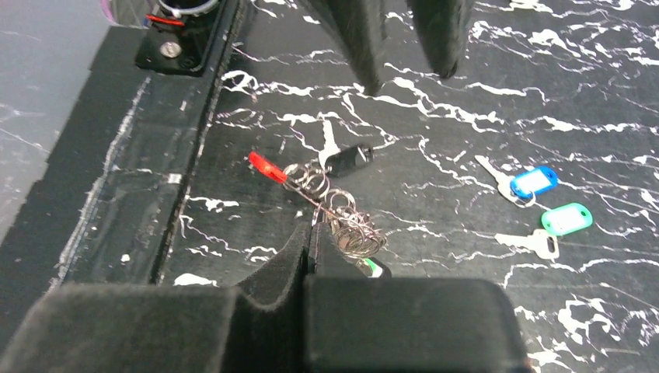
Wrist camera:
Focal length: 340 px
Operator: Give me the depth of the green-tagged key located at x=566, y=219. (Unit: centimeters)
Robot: 28.9 centimeters
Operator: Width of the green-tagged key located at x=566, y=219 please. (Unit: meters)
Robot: 0.024 meters
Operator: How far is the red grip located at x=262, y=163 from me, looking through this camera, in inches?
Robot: 11.6 inches
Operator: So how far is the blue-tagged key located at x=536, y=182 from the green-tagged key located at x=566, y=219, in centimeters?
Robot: 3.9 centimeters
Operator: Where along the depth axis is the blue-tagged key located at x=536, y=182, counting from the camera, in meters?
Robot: 0.303 meters
